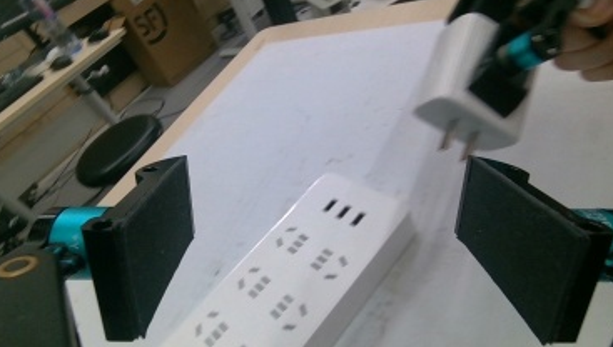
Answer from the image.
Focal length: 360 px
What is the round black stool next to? The round black stool is next to the table, on the floor to its left.
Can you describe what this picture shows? A white power strip lies on a white tabletop between black gripper jaws, while a white plug adapter is held above the table at upper right, with a stool and a cardboard box in the background.
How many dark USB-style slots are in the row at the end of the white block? Three slots.
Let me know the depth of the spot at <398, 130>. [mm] 367
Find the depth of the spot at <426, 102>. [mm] 173
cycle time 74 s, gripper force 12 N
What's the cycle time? The cycle time is 74 s.
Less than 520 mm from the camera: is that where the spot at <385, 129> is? yes
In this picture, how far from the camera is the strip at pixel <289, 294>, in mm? 245
